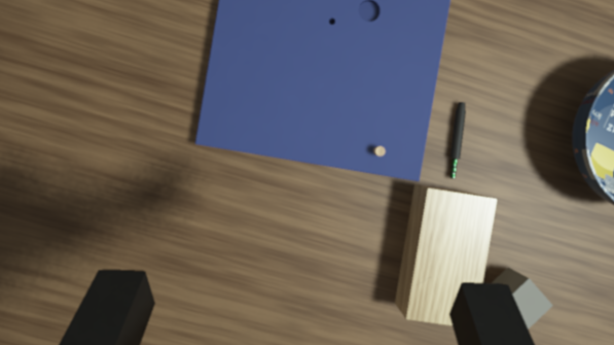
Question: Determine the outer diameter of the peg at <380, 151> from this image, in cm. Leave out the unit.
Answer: 0.6

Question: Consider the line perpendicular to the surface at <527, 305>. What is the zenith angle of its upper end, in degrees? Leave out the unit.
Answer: 0

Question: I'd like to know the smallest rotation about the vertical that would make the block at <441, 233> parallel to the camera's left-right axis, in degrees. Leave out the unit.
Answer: 81

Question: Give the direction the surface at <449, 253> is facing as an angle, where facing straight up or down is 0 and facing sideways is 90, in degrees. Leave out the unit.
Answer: 0

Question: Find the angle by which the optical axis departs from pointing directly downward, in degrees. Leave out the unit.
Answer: 6

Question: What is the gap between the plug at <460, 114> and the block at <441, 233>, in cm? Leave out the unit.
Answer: 0.8

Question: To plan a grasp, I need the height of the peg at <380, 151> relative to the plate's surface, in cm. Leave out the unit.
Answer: 0.7

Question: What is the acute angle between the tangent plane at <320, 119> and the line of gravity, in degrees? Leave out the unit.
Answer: 90

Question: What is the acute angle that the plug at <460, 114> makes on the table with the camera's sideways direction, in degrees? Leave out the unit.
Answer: 83

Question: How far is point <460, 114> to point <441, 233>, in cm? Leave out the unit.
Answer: 8.2

